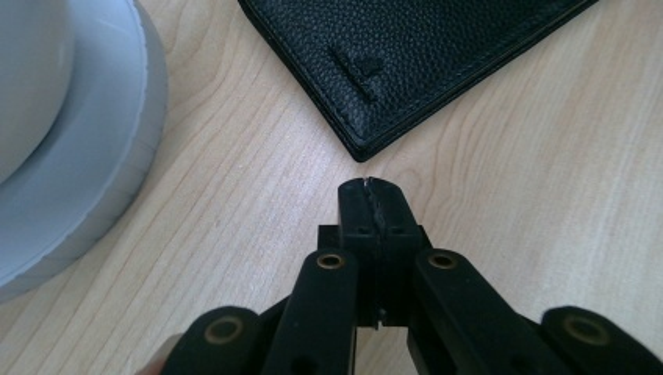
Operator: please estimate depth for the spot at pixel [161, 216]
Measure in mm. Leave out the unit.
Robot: 133
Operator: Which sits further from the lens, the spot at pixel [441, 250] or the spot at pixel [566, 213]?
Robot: spot at pixel [566, 213]
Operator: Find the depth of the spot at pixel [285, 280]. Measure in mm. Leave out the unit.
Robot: 127
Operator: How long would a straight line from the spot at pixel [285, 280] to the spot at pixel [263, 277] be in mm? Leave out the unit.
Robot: 8
